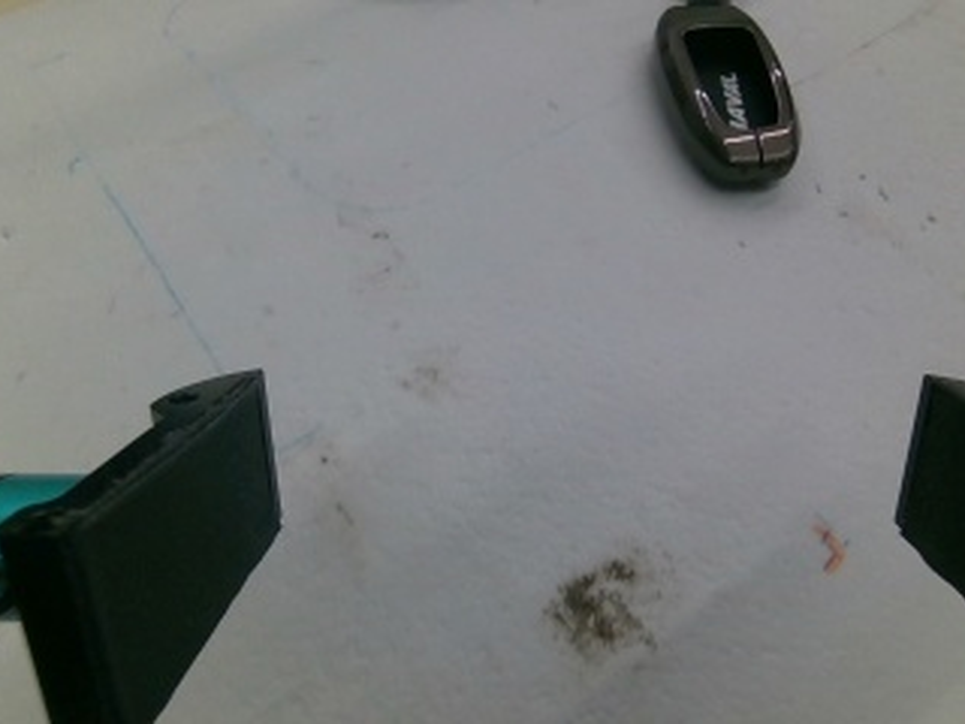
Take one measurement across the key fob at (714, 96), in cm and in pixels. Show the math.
Physical size ≈ 4.0 cm
Opposite edges: (676, 108), (783, 75)
Size in pixels = √((783 − 676)² + (108 − 75)²) = 112 px
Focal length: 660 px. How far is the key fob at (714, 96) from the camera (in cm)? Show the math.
Distance = focal length × physical size / size in pixels = 660 × 4.0 / 112 = 23.6 cm
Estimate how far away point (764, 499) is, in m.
0.154
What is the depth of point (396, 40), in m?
0.268
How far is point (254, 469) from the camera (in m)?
0.089
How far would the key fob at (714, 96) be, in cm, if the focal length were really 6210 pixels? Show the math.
Distance = focal length × physical size / size in pixels = 6210 × 4.0 / 112 = 221.8 cm
